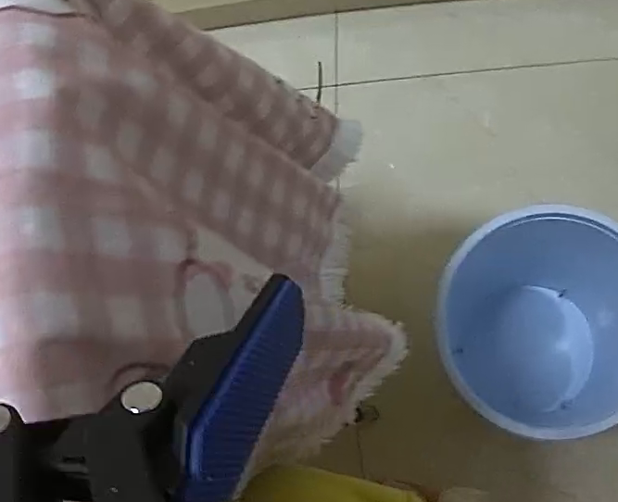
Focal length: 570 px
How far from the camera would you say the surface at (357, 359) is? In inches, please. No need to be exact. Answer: 13 in
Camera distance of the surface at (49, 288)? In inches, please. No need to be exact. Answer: 6 in
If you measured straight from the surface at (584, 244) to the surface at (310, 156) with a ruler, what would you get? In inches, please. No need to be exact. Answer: 14 in
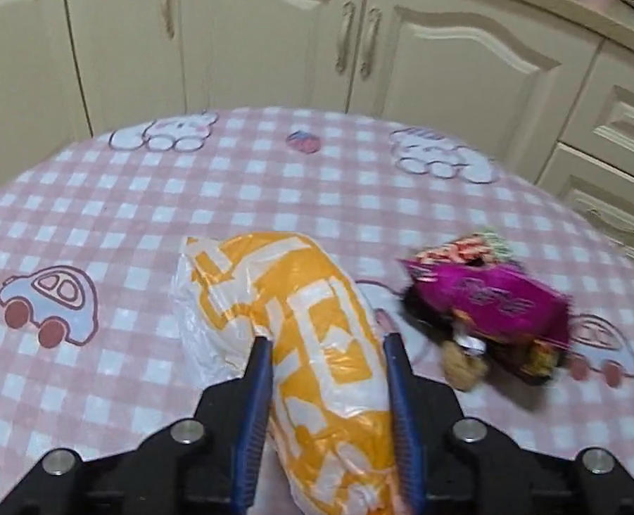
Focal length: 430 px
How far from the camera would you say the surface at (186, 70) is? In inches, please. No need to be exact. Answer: 35 in
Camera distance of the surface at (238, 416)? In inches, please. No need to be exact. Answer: 3 in
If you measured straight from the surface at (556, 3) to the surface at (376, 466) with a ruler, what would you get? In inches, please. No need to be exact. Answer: 28 in
